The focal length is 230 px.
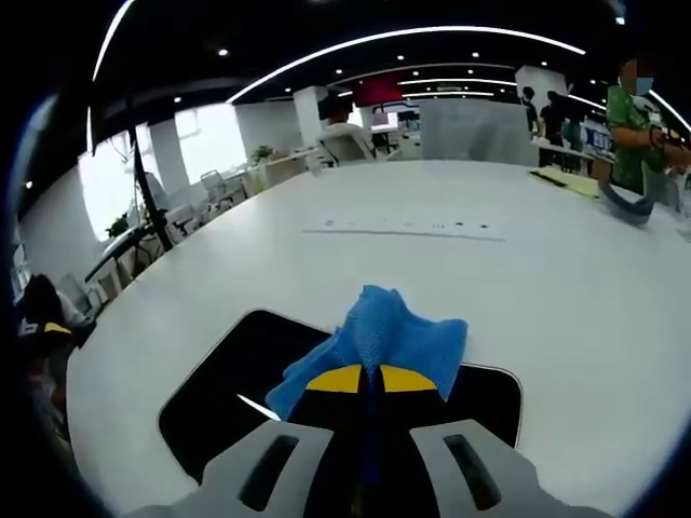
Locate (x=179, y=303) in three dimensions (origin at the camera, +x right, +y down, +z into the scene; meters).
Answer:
(-0.249, 0.055, 0.243)

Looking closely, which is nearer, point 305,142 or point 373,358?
point 373,358

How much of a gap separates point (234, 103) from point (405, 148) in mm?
4543

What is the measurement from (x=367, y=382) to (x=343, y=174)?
2.406 feet

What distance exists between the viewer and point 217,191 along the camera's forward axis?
3.16 m

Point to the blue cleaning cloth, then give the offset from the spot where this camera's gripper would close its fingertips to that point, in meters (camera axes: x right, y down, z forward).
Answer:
(380, 342), offset (0.001, -0.013, -0.008)

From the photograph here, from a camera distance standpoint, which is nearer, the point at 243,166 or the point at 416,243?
the point at 416,243

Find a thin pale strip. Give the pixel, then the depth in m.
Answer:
(405,229), 0.298 m

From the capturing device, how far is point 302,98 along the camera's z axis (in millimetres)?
4634

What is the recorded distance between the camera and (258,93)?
3854 millimetres

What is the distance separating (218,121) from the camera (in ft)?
11.53

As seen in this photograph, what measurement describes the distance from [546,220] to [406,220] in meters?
0.23

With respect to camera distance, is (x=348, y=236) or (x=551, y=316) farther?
(x=348, y=236)

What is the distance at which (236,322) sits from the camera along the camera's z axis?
7.78 inches

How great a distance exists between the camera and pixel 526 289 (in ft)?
0.54

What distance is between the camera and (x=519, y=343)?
12.4cm

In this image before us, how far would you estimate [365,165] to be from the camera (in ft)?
2.74

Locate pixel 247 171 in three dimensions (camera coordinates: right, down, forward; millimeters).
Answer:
(-1852, -1572, 3271)

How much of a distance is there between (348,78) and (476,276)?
6.55 meters
